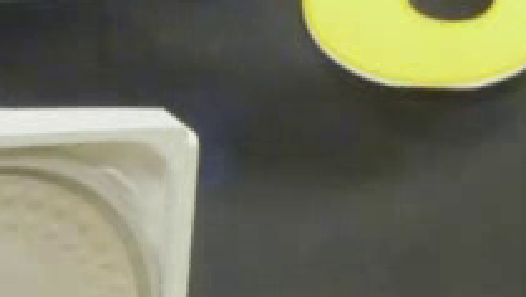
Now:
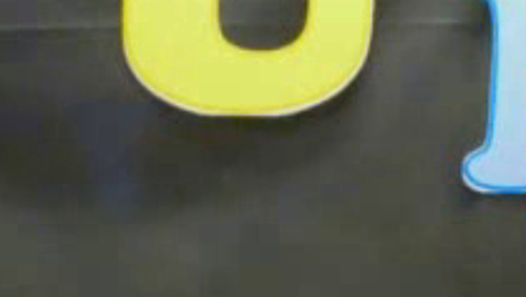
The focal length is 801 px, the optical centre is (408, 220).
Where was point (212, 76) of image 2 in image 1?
[400, 45]
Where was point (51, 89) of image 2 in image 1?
[218, 56]
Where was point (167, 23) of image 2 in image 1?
out of view
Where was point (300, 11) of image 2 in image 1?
out of view
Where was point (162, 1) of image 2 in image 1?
out of view
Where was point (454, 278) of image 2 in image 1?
out of view
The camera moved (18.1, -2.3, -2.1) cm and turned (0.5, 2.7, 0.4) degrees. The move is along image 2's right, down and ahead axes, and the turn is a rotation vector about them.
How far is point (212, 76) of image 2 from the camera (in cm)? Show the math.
Same point in image 1: (400, 45)
Lens distortion: too large to triangulate
Depth by eye ~ 92.7 cm
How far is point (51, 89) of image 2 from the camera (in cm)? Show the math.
Same point in image 1: (218, 56)
Lens distortion: too large to triangulate
Depth by eye ~ 90.8 cm
